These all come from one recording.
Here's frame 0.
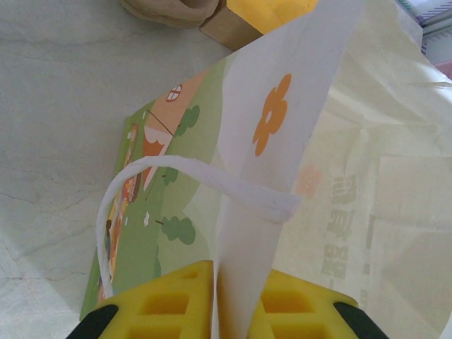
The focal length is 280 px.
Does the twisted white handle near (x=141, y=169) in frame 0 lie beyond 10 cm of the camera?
yes
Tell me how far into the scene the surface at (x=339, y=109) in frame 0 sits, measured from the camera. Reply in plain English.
The surface at (x=339, y=109) in frame 0 lies at roughly 17.4 cm from the camera.
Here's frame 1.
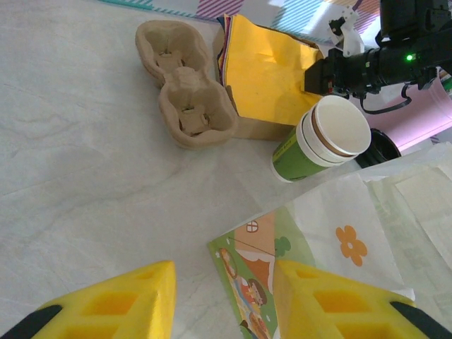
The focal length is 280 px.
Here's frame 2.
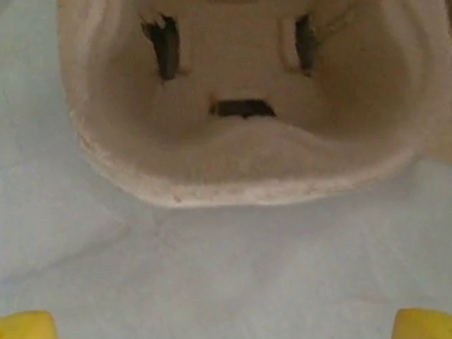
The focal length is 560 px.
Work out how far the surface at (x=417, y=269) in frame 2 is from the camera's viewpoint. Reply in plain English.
In camera coordinates, the surface at (x=417, y=269) in frame 2 has a depth of 21.8 cm.
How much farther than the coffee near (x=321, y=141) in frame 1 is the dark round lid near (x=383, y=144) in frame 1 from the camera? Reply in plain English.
From the viewpoint, the dark round lid near (x=383, y=144) in frame 1 is farther than the coffee near (x=321, y=141) in frame 1 by approximately 20.3 cm.
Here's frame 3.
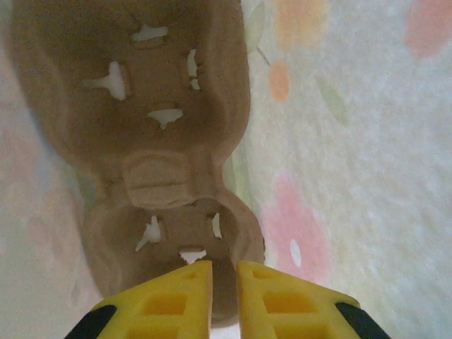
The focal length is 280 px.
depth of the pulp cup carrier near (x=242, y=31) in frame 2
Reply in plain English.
The pulp cup carrier near (x=242, y=31) in frame 2 lies at roughly 19.0 cm from the camera.
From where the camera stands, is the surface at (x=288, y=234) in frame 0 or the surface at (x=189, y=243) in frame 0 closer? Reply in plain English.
The surface at (x=288, y=234) in frame 0 and the surface at (x=189, y=243) in frame 0 differ in depth, and the closer of them is the surface at (x=189, y=243) in frame 0.
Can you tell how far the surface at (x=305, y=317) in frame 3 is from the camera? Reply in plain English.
The distance from the camera to the surface at (x=305, y=317) in frame 3 comes out to 5.8 cm.
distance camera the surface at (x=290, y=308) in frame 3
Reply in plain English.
The surface at (x=290, y=308) in frame 3 is at a depth of 7.1 cm.
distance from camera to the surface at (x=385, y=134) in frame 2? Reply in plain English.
The surface at (x=385, y=134) in frame 2 sits 14.5 cm from the camera.
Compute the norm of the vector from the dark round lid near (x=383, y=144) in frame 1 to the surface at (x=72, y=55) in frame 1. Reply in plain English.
The distance from the dark round lid near (x=383, y=144) in frame 1 to the surface at (x=72, y=55) in frame 1 is 57.9 cm.
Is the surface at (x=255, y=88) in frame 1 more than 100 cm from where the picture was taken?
no
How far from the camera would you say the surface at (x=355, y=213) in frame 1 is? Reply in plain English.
The range from the camera to the surface at (x=355, y=213) in frame 1 is 16.2 cm.
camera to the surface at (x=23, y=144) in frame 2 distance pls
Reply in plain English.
Seen from the camera, the surface at (x=23, y=144) in frame 2 lies at a depth of 19.7 cm.
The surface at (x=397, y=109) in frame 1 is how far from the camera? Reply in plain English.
The camera is separated from the surface at (x=397, y=109) in frame 1 by 54.7 cm.
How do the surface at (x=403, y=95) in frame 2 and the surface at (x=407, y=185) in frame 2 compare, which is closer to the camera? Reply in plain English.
Between the surface at (x=403, y=95) in frame 2 and the surface at (x=407, y=185) in frame 2, the one that comes first in depth is the surface at (x=403, y=95) in frame 2.
